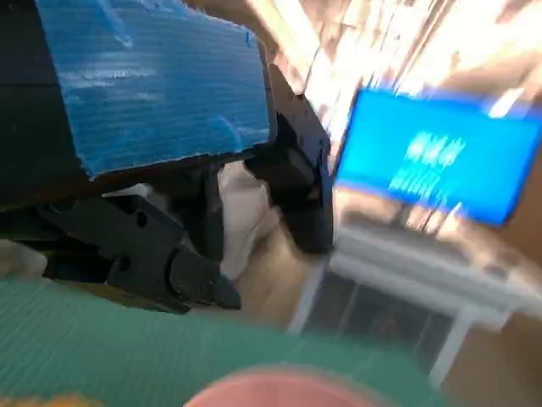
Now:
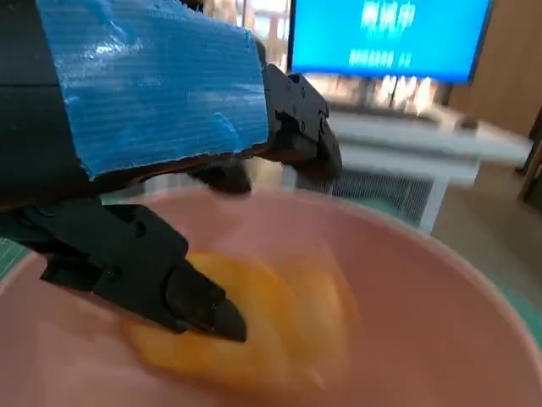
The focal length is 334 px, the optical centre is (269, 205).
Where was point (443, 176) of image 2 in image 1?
[467, 315]
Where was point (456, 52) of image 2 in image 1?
[493, 196]
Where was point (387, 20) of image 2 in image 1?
[430, 157]
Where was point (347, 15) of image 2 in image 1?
[394, 145]
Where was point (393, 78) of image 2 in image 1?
[429, 210]
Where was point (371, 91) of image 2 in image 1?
[406, 213]
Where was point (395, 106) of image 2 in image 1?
[428, 232]
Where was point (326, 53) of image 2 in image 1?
[370, 173]
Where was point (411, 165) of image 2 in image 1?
[437, 297]
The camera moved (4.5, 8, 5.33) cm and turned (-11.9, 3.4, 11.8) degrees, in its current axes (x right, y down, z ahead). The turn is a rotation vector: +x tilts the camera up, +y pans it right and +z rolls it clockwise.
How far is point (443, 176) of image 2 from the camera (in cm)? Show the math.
Match in image 1: (467, 315)
Lens distortion: small
Without the rotation = (467, 315) rotated by (11.9, -3.4, -11.8) degrees = (445, 203)
Disparity in y = 203 - 176 = 27 px
Pixels from centre = 203 - 205 = -2 px
Depth = (focal length × move down - pixels from centre × move ahead) / disparity = (334 × 8 - (-2) × 5.33) / 27 = (2672 - (-10.66)) / 27 = 2682.66 / 27 = 99.4 cm
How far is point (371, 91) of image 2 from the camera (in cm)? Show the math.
Match in image 1: (406, 213)
Lens distortion: small
Without the rotation = (406, 213) rotated by (11.9, -3.4, -11.8) degrees = (378, 117)
Disparity in y = 117 - 91 = 26 px
Pixels from centre = 117 - 205 = -88 px
Depth = (focal length × move down - pixels from centre × move ahead) / disparity = (334 × 8 - (-88) × 5.33) / 26 = (2672 - (-469.04)) / 26 = 3141.04 / 26 = 120.8 cm
